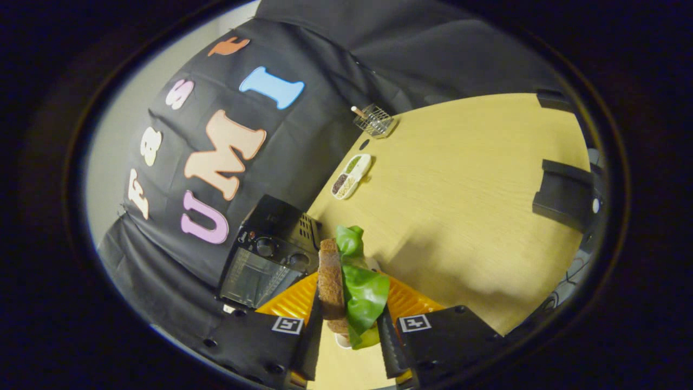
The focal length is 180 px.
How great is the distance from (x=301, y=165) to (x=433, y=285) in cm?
67.0

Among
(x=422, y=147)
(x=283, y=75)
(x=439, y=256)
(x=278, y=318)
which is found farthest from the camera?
(x=283, y=75)

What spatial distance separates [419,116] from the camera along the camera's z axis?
39.1 cm

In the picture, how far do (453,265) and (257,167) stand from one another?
0.738m

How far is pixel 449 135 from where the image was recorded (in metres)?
0.251

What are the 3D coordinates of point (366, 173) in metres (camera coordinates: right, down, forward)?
(0.039, -0.086, 0.449)

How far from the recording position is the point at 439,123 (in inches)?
11.71

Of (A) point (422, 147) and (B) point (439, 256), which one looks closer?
(B) point (439, 256)

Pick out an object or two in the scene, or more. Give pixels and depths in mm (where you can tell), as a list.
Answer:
- small wire basket (375,121)
- black toaster oven (268,260)
- orange plate (409,303)
- pale wooden counter (465,206): 169 mm

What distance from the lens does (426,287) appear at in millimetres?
153

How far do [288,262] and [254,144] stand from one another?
1.883 ft

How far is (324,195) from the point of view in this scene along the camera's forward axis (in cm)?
69.6

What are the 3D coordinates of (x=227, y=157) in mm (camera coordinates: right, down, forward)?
(-516, -212, 589)

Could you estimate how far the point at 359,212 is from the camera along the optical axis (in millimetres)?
371

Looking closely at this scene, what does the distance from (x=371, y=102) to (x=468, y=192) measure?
0.706 m

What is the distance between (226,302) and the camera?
0.304 metres

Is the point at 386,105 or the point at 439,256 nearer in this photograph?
the point at 439,256

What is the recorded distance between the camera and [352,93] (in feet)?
2.066
